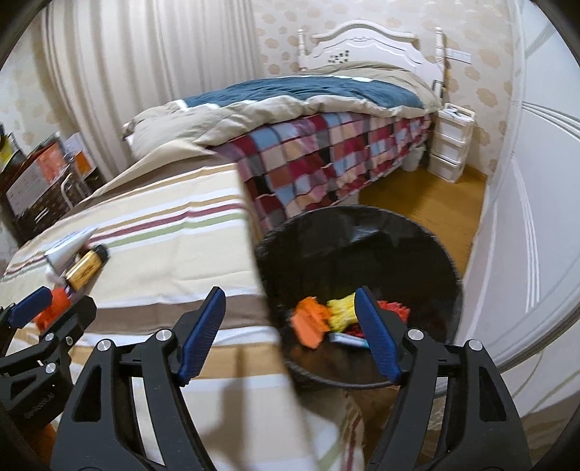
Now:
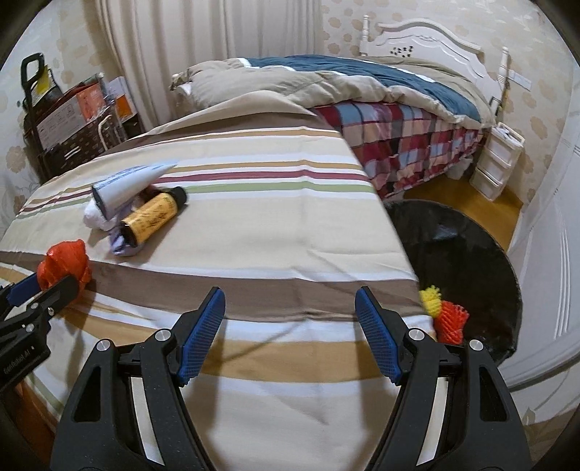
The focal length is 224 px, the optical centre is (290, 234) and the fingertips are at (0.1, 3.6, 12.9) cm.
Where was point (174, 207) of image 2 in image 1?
[97, 260]
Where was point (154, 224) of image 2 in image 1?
[85, 275]
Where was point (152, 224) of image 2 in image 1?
[83, 275]
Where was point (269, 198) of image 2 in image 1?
[157, 242]
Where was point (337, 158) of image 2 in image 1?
[220, 193]
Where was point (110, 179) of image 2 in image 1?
[54, 247]
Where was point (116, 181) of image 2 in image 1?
[60, 246]
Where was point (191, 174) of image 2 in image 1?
[115, 231]
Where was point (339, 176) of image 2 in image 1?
[215, 210]
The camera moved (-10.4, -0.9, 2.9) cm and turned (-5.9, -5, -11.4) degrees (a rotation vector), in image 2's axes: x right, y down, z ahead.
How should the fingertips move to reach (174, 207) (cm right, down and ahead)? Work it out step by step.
In image 1: (97, 260)
Lens distortion: too large to triangulate
Depth by eye ≈ 17.2 cm
Right of the camera ≈ -10.0 cm
Down from the camera ≈ -2.3 cm
From the fingertips = (right, down, depth) - fingertips = (-10.0, -2.3, 17.2) - (0.1, 3.6, 12.9) = (-10.1, -5.9, 4.3) cm
Would the fingertips close on that exact spot? no
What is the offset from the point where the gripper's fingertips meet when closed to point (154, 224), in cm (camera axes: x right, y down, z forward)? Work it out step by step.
In image 1: (85, 275)
Lens distortion: too large to triangulate
Depth by eye ≈ 15.3 cm
Right of the camera ≈ -10.7 cm
Down from the camera ≈ -0.7 cm
From the fingertips = (right, down, depth) - fingertips = (-10.7, -0.7, 15.3) - (0.1, 3.6, 12.9) = (-10.8, -4.3, 2.4) cm
Would the fingertips close on that exact spot? no
